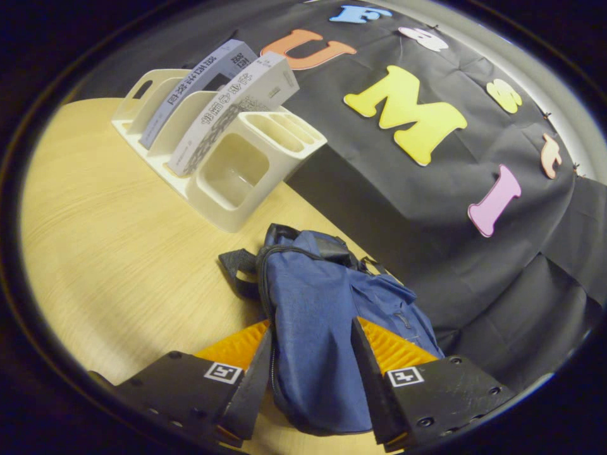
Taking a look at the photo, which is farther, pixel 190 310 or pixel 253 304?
pixel 253 304

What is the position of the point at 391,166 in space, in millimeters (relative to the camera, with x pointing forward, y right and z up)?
(591, 270, 224)

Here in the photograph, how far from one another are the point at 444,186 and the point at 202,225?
685 mm

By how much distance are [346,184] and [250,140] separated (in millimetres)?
449

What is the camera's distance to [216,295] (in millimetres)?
199

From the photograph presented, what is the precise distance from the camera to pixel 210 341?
0.150 metres

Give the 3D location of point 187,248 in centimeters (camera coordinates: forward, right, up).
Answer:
(21.5, -13.5, -2.4)

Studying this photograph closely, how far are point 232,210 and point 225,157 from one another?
3.51 inches

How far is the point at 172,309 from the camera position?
0.150m

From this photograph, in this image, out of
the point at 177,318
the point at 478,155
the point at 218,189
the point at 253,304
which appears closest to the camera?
the point at 177,318

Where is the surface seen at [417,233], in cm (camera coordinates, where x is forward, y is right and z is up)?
(62.6, 38.2, -1.5)

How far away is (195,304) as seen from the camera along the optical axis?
17.2 cm

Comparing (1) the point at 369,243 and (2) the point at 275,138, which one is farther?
(1) the point at 369,243

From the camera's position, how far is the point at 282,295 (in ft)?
0.502

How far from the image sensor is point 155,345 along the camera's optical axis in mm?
108

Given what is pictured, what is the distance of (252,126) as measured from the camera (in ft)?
0.750

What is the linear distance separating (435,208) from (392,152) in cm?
25.0

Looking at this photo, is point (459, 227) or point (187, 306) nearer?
point (187, 306)

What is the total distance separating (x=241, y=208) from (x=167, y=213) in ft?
0.341

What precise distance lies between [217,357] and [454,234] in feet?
2.519

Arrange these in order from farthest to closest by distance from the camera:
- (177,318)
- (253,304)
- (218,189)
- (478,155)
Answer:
(478,155)
(218,189)
(253,304)
(177,318)

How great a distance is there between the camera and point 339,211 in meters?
0.673

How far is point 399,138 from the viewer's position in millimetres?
565
